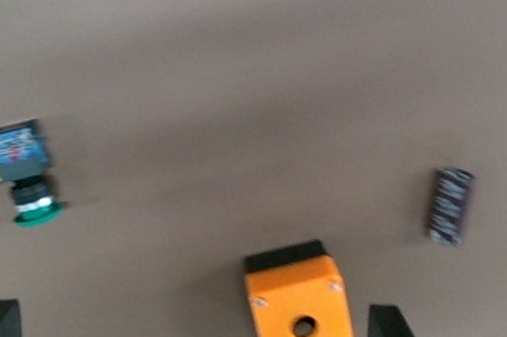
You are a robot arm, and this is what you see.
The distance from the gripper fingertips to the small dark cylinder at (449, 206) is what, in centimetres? 38.3 centimetres
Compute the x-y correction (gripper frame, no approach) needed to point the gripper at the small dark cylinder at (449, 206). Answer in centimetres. Right by 19.1 centimetres / down by 6.5 centimetres
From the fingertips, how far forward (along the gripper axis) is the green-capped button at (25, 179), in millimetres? 295 millimetres
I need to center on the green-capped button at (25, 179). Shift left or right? Left
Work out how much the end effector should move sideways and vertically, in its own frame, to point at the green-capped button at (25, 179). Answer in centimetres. Left by 15.3 centimetres / down by 3.3 centimetres
